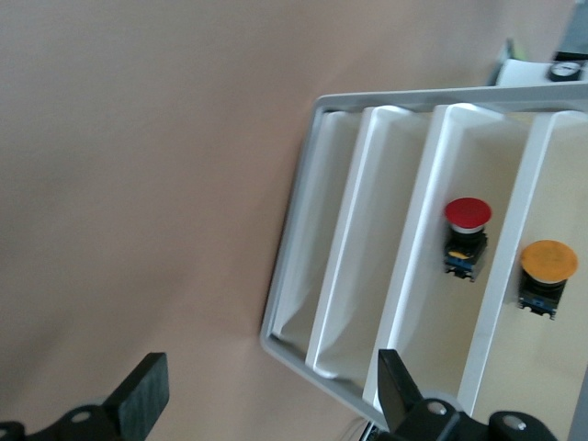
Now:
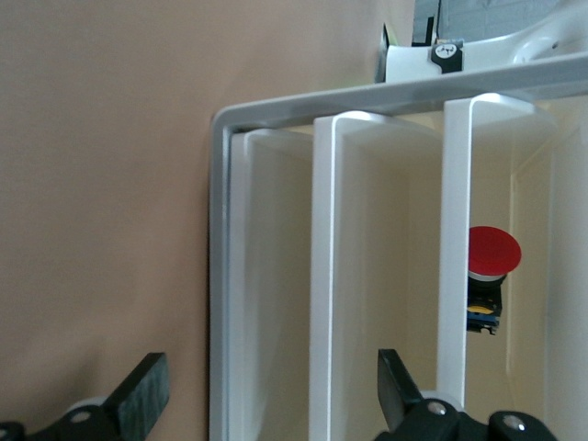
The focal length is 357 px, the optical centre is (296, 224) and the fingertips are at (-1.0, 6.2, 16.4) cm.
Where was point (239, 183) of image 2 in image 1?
[321, 143]
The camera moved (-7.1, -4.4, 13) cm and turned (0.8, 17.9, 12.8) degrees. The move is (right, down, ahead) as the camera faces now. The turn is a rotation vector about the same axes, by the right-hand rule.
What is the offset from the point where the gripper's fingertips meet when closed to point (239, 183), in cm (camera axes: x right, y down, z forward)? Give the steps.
Match in image 1: (321, 143)
Lens distortion: small
Corrected for the turn = (321, 143) rotated by (-0.8, -17.9, -12.8) degrees = (190, 155)
Disparity in x = 190 − 239 = -49 px
Pixels from centre = 190 − 296 = -106 px
Depth = (focal length × move right − pixels from centre × move ahead) / disparity = (357 × (-7.1) − (-106) × 13) / (-49) = (-2534.7 − (-1378)) / (-49) = -1156.7 / (-49) = 23.6 cm
Right of the camera = (x − centre x) × depth / focal length = (239 − 296) × 23.6 / 357 = -3.8 cm
Down from the camera = (y − centre y) × depth / focal length = (183 − 224) × 23.6 / 357 = -2.7 cm
From the fingertips = (right, down, depth) − fingertips = (-3.8, -2.7, 23.6) − (-1.0, 6.2, 16.4) = (-2.8, -8.9, 7.2) cm
Is that point where the fingertips would close? no
